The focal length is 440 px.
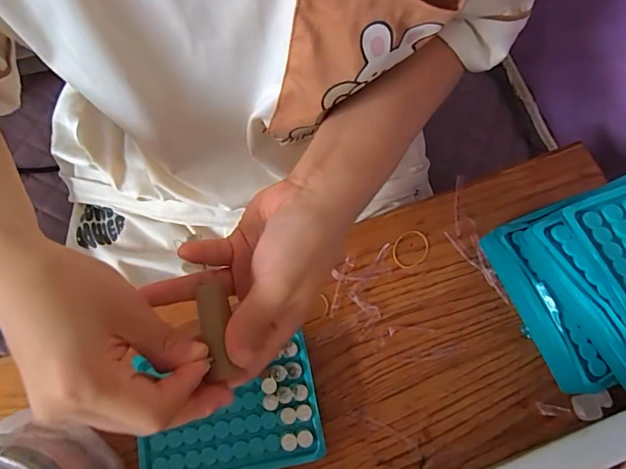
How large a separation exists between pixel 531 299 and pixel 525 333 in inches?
1.49

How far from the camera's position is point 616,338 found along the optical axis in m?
0.303

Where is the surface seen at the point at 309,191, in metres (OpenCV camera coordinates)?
(-0.002, -0.024, 0.243)

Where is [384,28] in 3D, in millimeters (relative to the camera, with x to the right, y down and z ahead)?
(37, -108, 235)

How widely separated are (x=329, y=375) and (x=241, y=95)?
8.74 inches

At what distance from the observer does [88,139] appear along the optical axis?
0.370 metres

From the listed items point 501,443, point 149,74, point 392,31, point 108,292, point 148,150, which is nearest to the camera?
point 108,292

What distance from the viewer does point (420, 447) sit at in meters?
0.340

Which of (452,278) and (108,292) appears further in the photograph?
(452,278)

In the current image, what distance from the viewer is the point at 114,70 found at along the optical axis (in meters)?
0.249

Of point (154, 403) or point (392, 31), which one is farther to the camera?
point (392, 31)

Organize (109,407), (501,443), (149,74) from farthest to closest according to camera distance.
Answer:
(501,443), (149,74), (109,407)

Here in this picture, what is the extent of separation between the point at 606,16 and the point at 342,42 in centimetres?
33.5

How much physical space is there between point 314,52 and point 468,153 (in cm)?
34.1

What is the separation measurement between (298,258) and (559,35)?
1.401 feet

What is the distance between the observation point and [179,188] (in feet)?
1.133

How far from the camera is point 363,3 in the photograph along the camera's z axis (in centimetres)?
22.1

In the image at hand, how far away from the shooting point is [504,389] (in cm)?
36.0

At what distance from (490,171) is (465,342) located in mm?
235

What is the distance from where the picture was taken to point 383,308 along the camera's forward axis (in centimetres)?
37.0

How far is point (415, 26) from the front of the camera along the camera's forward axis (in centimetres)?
24.4

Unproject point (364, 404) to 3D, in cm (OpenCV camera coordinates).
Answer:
(3.9, 13.2, 34.7)

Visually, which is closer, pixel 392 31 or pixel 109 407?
pixel 109 407
